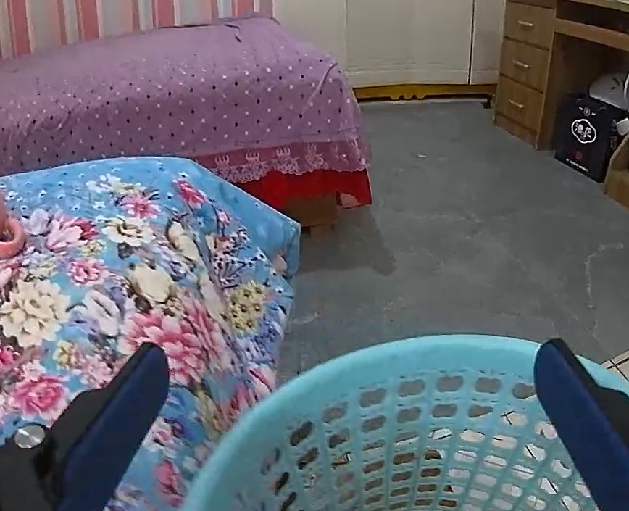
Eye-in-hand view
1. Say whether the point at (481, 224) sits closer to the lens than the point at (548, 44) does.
Yep.
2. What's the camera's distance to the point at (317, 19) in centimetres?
214
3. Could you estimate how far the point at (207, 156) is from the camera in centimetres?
101
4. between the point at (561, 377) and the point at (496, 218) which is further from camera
point at (496, 218)
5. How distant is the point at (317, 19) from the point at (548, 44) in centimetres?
120
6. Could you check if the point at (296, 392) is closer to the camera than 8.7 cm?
Nope.
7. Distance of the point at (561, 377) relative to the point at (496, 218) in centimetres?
136
